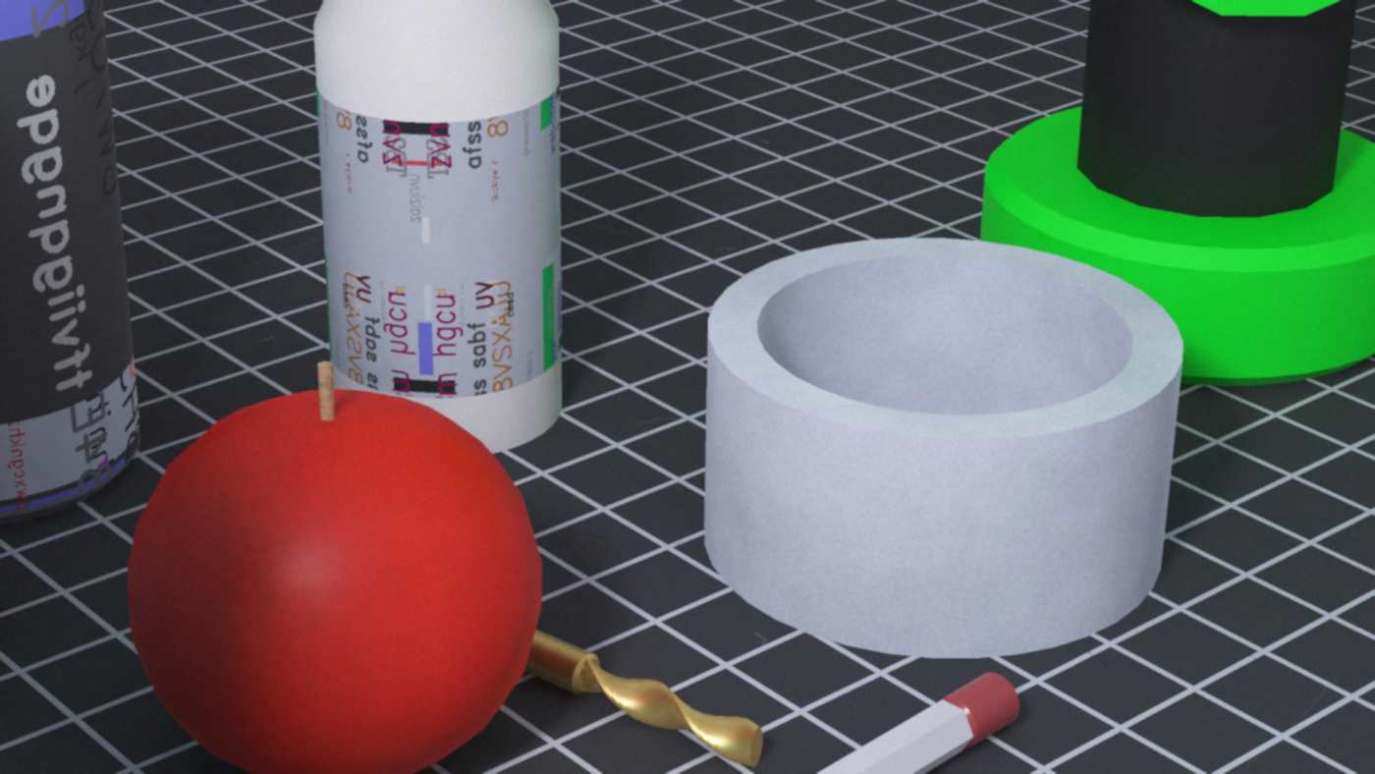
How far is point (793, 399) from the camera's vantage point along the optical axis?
517 mm

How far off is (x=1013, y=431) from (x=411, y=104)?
0.146 meters

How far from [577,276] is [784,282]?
12.9cm

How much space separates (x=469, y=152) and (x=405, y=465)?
4.93 inches

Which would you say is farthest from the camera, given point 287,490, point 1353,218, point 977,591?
point 1353,218

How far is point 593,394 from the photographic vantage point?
2.054ft

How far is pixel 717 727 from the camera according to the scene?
492mm

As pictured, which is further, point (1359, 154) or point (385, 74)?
point (1359, 154)

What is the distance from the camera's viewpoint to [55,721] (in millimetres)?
501

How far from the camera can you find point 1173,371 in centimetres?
53.0

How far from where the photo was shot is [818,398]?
0.518 meters

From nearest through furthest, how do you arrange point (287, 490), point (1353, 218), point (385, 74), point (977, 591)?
point (287, 490)
point (977, 591)
point (385, 74)
point (1353, 218)

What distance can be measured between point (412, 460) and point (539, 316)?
0.139 metres

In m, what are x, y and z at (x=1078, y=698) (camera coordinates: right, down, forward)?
(0.074, 0.059, 0.512)

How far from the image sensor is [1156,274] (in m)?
0.621

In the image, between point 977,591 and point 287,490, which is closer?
point 287,490

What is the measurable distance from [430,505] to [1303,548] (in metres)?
0.206

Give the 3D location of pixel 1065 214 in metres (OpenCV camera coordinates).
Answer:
(0.089, -0.041, 0.636)

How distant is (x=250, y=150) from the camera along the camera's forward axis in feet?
2.500

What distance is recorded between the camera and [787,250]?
2.307 feet

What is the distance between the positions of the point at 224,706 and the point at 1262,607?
0.214 m

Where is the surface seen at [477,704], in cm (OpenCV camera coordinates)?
(-3.6, 5.5, 46.4)

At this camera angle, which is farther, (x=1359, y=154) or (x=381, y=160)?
(x=1359, y=154)
